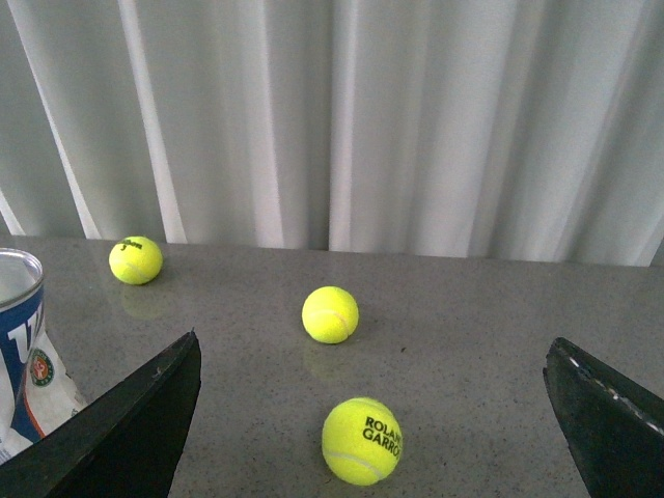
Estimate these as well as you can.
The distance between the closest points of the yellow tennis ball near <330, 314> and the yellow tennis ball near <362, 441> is 4.9in.
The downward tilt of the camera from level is 29 degrees.
